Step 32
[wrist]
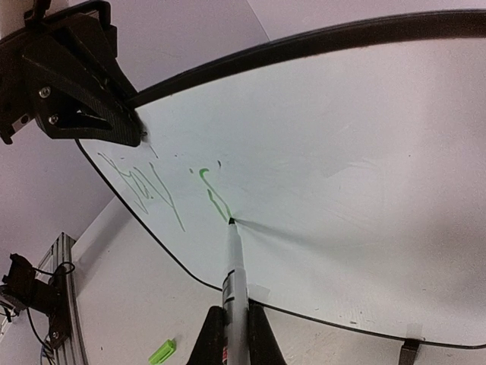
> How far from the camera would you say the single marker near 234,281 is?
4.0 inches.
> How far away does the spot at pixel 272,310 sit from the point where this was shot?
9.5 inches.
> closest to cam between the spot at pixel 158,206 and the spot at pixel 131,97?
The spot at pixel 131,97.
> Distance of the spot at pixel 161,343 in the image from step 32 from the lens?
10.9 inches.
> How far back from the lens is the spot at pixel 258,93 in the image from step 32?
3.0 inches.
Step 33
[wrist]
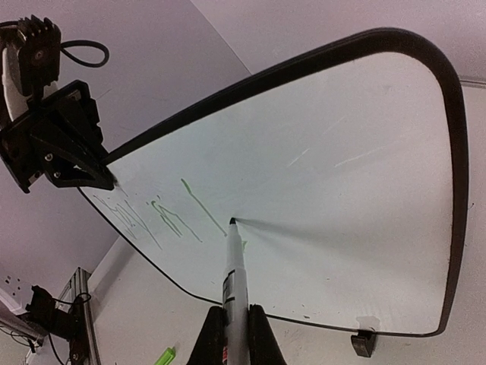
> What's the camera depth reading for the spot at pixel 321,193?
4.0 inches.
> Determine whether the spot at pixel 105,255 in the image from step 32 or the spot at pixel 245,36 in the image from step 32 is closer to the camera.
The spot at pixel 105,255 in the image from step 32.
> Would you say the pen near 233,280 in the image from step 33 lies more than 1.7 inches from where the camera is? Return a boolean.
True
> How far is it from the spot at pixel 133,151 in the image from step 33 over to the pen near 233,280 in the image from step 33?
3.6 inches.
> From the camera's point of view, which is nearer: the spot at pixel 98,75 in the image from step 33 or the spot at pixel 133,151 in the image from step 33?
The spot at pixel 133,151 in the image from step 33.
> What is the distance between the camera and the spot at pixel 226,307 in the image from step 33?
3.6 inches.
